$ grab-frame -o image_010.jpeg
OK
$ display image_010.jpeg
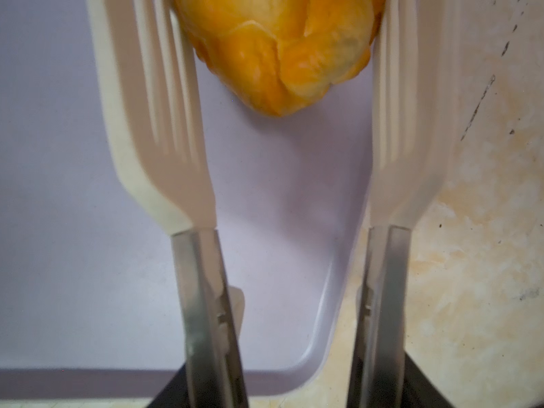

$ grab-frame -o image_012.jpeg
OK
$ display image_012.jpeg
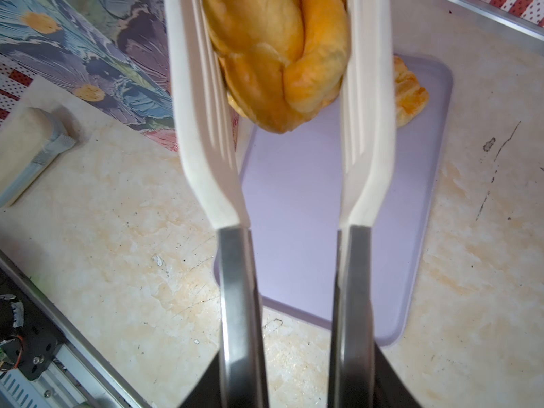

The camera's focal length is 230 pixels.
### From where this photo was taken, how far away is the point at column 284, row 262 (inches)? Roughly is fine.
About 13 in

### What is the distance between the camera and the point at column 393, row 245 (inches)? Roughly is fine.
About 12 in

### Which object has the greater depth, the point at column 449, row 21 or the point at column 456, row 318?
The point at column 449, row 21

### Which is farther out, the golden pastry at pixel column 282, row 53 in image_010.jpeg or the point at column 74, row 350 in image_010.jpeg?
The point at column 74, row 350 in image_010.jpeg

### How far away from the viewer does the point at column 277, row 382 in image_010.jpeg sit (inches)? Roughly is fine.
About 7 in

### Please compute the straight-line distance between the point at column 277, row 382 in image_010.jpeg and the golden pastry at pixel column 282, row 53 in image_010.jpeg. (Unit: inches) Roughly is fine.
About 7 in

